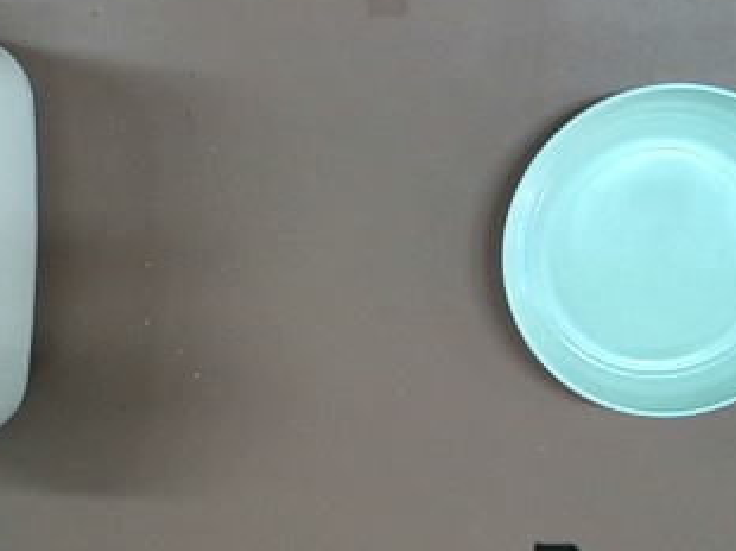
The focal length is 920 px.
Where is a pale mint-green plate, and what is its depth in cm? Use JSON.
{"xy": [673, 257], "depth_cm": 55.4}
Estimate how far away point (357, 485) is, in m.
0.59
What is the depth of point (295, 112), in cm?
56.0
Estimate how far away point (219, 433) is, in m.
0.59
